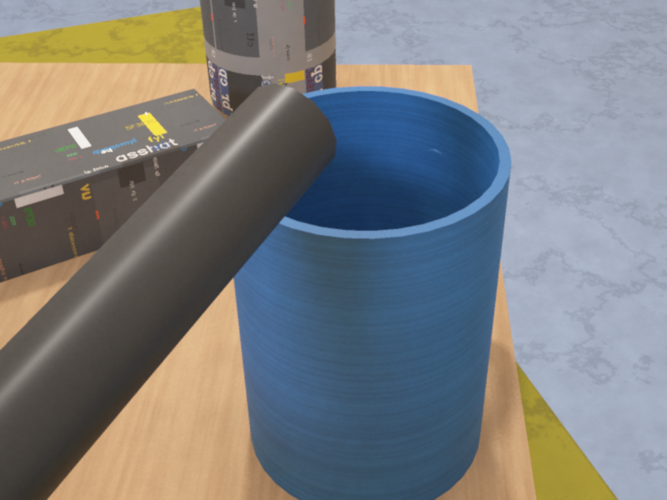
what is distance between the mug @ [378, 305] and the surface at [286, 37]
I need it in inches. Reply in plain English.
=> Straight line: 9.2in.
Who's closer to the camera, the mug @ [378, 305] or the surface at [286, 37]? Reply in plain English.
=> The mug @ [378, 305] is the nearer one.
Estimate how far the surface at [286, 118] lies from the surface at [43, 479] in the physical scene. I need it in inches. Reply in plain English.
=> Straight line: 3.2in.
